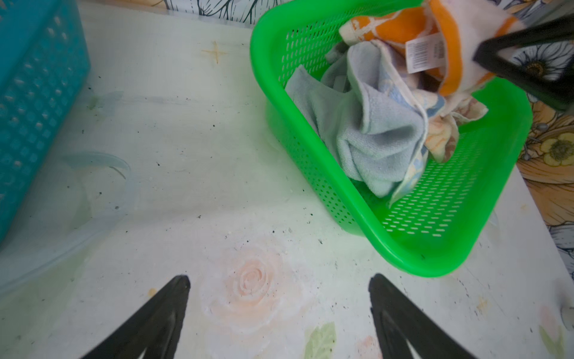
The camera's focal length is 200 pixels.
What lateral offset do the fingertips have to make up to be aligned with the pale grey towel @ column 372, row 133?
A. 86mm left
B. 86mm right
B
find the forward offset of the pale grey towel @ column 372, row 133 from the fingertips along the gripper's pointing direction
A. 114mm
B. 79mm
A
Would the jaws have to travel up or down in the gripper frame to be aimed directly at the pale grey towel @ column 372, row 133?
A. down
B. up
B
